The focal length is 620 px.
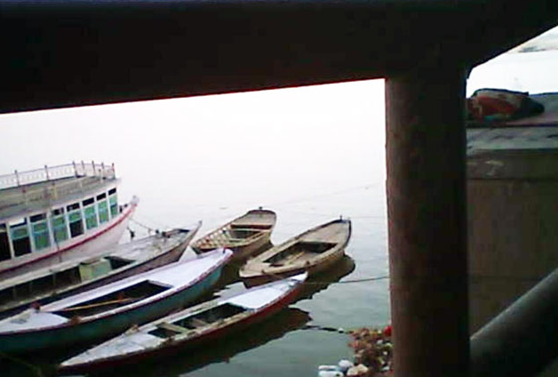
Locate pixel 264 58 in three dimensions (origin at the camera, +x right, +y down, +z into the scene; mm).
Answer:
(-11, -95, 449)

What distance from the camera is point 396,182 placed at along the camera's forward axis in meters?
0.57

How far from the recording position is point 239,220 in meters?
17.5

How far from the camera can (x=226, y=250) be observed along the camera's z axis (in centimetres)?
1411

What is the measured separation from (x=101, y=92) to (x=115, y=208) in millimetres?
16436

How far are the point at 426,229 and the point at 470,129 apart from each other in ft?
5.42

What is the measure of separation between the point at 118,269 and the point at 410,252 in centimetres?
1356

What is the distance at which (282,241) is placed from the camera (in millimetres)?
16478

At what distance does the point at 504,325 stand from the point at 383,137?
31cm

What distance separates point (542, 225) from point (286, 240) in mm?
14850

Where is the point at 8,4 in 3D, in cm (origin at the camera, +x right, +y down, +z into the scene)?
(-15, -10, 34)

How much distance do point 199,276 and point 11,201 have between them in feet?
15.4

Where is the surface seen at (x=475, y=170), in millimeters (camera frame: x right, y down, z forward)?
(494, -46, 1557)

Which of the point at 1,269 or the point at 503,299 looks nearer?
the point at 503,299

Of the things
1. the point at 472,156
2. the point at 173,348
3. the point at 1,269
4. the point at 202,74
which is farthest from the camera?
the point at 1,269

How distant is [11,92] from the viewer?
0.34 metres

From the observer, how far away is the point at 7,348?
426 inches

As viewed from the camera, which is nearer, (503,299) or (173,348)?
(503,299)

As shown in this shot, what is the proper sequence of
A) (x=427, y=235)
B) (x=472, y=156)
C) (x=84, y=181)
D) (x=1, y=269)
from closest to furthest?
(x=427, y=235) → (x=472, y=156) → (x=1, y=269) → (x=84, y=181)

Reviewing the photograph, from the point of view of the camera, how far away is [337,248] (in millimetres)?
14468

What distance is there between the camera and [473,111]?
220cm

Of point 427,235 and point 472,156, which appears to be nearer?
point 427,235

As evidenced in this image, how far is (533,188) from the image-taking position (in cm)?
153
